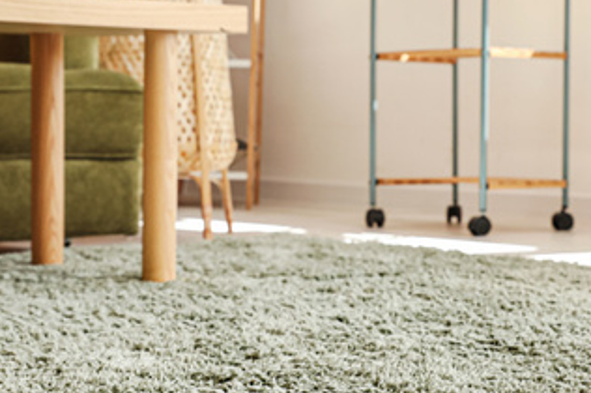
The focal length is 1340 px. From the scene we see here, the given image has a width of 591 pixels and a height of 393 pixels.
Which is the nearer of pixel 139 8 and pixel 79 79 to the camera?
pixel 139 8

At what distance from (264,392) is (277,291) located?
75 cm

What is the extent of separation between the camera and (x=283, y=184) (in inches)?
191

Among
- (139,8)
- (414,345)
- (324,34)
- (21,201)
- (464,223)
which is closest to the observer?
(414,345)

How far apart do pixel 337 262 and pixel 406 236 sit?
94 centimetres

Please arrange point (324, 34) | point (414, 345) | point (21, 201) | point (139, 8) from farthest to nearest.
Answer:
point (324, 34) > point (21, 201) > point (139, 8) > point (414, 345)

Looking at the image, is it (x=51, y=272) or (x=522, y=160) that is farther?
(x=522, y=160)

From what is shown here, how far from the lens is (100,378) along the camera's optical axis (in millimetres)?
1406

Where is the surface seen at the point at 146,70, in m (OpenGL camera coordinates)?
(-0.25, 0.21, -2.25)

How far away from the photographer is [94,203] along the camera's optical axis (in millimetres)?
2966

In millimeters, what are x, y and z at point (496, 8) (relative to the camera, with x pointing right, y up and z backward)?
(626, 587, -4127)

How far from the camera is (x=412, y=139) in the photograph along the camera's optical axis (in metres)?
4.39

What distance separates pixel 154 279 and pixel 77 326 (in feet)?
1.57

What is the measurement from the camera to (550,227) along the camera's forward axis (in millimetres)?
3715

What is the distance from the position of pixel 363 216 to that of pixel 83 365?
2.59 metres

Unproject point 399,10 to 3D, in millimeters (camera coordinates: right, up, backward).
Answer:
(342, 616, -4401)

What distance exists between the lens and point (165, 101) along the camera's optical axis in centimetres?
224

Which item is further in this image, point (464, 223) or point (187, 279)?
point (464, 223)

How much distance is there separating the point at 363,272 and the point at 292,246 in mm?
456

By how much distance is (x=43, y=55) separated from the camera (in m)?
2.52

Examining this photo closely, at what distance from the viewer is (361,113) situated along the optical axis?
4563 millimetres

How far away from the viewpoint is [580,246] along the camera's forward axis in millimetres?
3081

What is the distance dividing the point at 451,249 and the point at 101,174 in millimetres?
787
